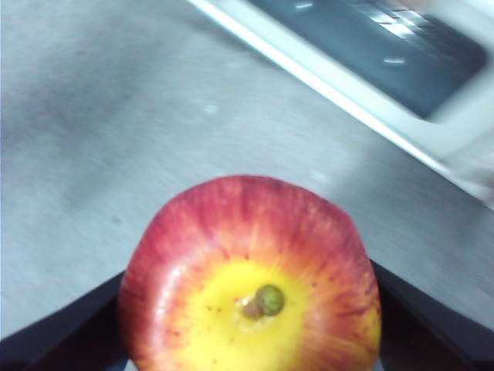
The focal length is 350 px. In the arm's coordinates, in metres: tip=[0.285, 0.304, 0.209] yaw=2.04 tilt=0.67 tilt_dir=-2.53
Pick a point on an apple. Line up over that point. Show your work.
Apple: at (251, 291)
Spot straight below the gripper: (255, 268)
Offset right in the picture ≈ 0.003 m
Offset up in the picture ≈ -0.007 m
Picture right, in the arm's axes = (cos(yaw), sin(yaw)) = (cos(2.04), sin(2.04)) = (-0.452, 0.892)
Picture up, in the arm's axes = (-sin(yaw), cos(yaw)) = (-0.892, -0.452)
Move = offset right × picture right + offset up × picture up = 0.003 × (-0.452, 0.892) + (-0.007) × (-0.892, -0.452) = (0.005, 0.006) m
Target = tip + move = (0.285, 0.304) + (0.005, 0.006) = (0.290, 0.310) m
Distance to move = √(0.005² + 0.006²) = 0.008 m
Lined up to begin with (within 0.02 m)? 0.008 < 0.02, so yes
